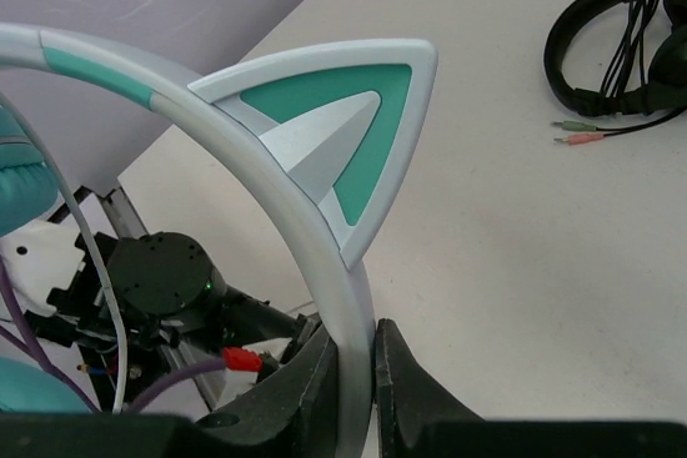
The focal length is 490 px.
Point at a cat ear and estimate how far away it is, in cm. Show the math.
Pixel: (359, 142)
Edges: (282, 165), (423, 41)
Apparent size = √((423 − 282)² + (165 − 41)²) = 188 px
True size ≈ 3.9 cm
Distance = focal length × true size ÷ apparent size = 490 × 3.9 ÷ 188 = 10.2 cm
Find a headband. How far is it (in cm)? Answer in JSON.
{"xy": [310, 235], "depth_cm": 11.1}
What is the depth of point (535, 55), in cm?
57.1
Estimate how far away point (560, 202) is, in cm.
48.2
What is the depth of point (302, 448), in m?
0.07
